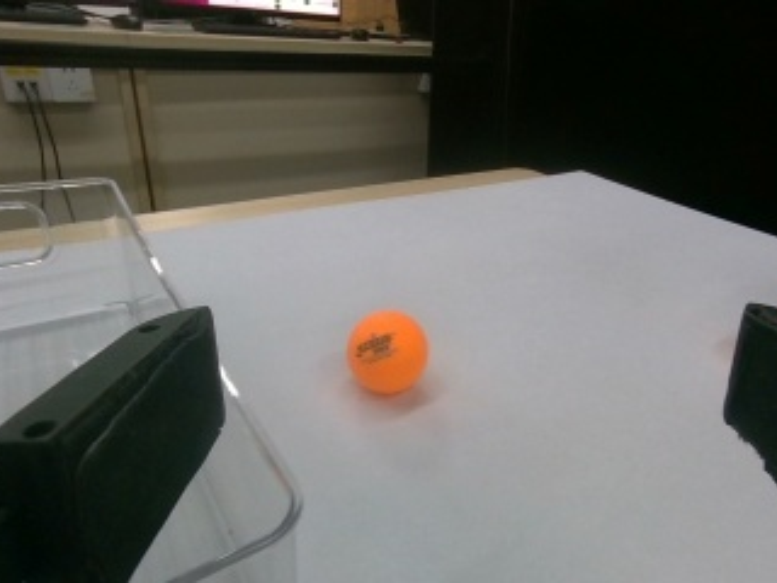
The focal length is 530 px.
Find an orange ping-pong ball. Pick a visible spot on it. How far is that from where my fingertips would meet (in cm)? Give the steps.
Where the fingertips would meet: pixel (465, 326), depth ≈ 11.4 cm
Orange ping-pong ball: pixel (387, 351), depth ≈ 24.4 cm
Ahead = object depth - fingertip depth = 24.4 - 11.4 = 13.0 cm
Right of the fingertips ≈ -2.5 cm
Down from the fingertips ≈ 2.0 cm
Total distance = √(ahead² + right² + down²) = √(13.0² + (-2.5)² + 2.0²) = 13.4 cm
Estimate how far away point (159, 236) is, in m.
0.404
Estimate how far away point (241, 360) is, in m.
0.280
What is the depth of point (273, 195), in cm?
165.8
